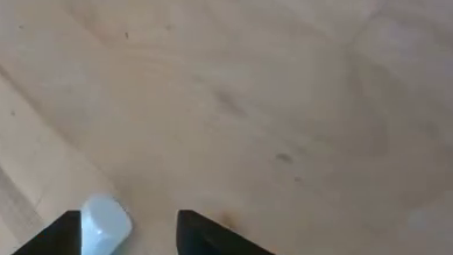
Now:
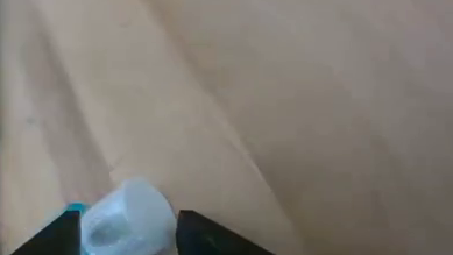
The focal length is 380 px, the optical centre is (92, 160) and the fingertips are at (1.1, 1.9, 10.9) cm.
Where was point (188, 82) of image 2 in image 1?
[61, 140]
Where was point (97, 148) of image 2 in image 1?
[24, 196]
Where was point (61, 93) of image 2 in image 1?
out of view
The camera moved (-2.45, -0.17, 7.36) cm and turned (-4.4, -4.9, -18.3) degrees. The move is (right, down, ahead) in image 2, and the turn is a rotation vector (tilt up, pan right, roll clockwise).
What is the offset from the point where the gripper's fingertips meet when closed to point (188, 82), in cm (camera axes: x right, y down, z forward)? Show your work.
In image 1: (61, 140)
Lens distortion: small
Corrected for the turn = (61, 140) rotated by (4.4, 4.9, 18.3) degrees = (105, 107)
Shift in x = 105 - 188 = -83 px
Pixels from centre = 105 - 92 = 13 px
Depth = (focal length * move right - pixels from centre * move ahead) / shift = (380 * (-2.45) - 13 * 7.36) / (-83) = (-931 - 95.68) / (-83) = -1026.68 / (-83) = 12.4 cm
Right of the camera = (x - centre x) * depth / focal length = (188 - 92) * 12.4 / 380 = 3.1 cm
Down from the camera = (y - centre y) * depth / focal length = (82 - 160) * 12.4 / 380 = -2.5 cm
Offset = (right, down, depth) - fingertips = (3.1, -2.5, 12.4) - (1.1, 1.9, 10.9) = (2.0, -4.4, 1.5) cm
If I closed now, would that point be between the fingertips? no
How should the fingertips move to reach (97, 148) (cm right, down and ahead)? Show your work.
In image 1: (24, 196)
Lens distortion: small
Corrected for the turn = (24, 196) rotated by (4.4, 4.9, 18.3) degrees = (54, 149)
Shift in x = 54 - 97 = -43 px
Pixels from centre = 54 - 92 = -38 px
Depth = (focal length * move right - pixels from centre * move ahead) / shift = (380 * (-2.45) - (-38) * 7.36) / (-43) = (-931 - (-279.68)) / (-43) = -651.32 / (-43) = 15.1 cm
Right of the camera = (x - centre x) * depth / focal length = (97 - 92) * 15.1 / 380 = 0.2 cm
Down from the camera = (y - centre y) * depth / focal length = (148 - 160) * 15.1 / 380 = -0.5 cm
Offset = (right, down, depth) - fingertips = (0.2, -0.5, 15.1) - (1.1, 1.9, 10.9) = (-0.9, -2.4, 4.2) cm
If I closed now, would that point be between the fingertips? no
